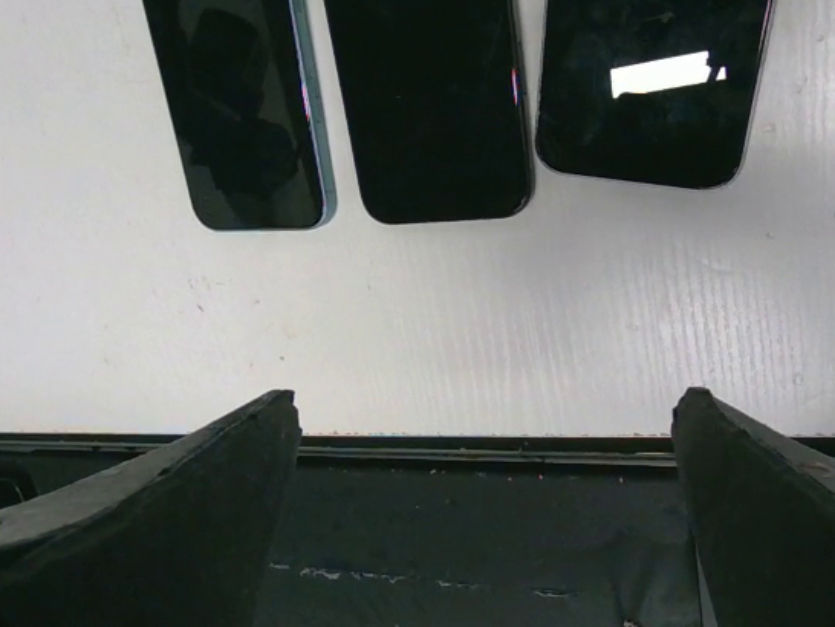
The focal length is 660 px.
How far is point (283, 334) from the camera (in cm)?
31.1
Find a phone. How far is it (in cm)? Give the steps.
Pixel: (656, 9)
Opposite edges: (544, 53), (759, 70)
Apparent span = √((759 - 544)² + (70 - 53)²) = 216 px
Actual span ≈ 6.9 cm
Distance = focal length × actual span / apparent span = 660 × 6.9 / 216 = 21.1 cm
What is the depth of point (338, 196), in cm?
27.7
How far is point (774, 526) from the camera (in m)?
0.096
